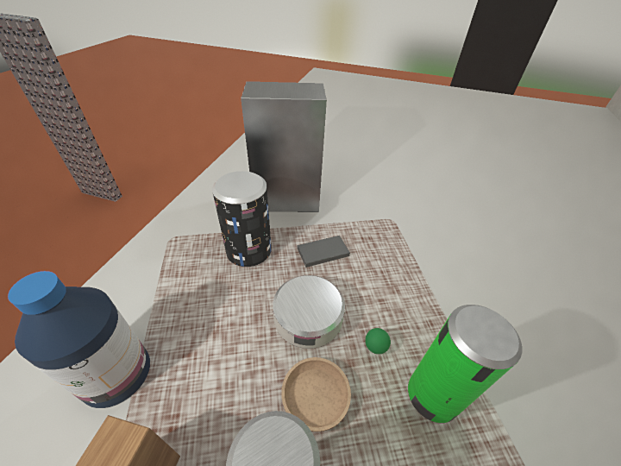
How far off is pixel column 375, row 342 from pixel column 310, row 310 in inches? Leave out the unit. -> 3
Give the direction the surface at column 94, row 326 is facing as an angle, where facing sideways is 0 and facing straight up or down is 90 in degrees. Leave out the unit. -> 35
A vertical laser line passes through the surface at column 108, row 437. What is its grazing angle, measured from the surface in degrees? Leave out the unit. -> 90
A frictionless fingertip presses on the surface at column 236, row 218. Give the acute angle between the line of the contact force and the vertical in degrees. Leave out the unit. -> 90
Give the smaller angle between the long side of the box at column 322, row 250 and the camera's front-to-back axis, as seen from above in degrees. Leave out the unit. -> 68
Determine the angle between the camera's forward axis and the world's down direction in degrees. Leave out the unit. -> 46
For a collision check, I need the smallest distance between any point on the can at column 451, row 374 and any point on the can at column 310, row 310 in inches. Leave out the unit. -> 4
